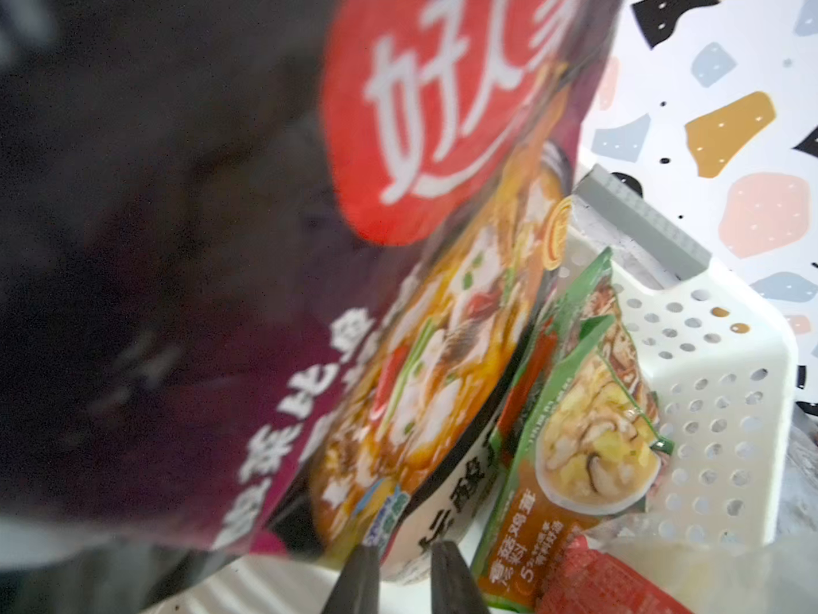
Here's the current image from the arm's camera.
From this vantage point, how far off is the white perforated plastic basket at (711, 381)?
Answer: 9.3 in
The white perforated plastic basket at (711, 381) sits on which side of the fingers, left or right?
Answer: right
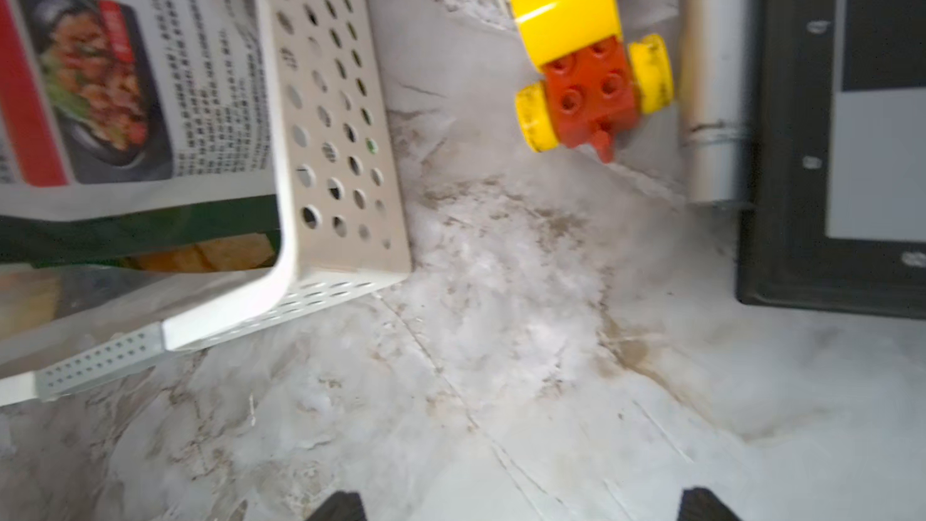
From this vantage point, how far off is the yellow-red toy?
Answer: 5.6 in
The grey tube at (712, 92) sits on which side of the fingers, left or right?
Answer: right
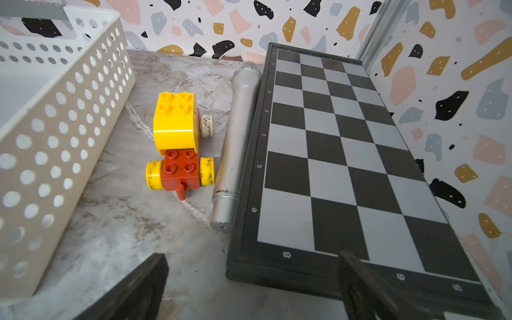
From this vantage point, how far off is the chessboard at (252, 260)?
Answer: 4.6 in
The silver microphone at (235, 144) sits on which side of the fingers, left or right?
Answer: left
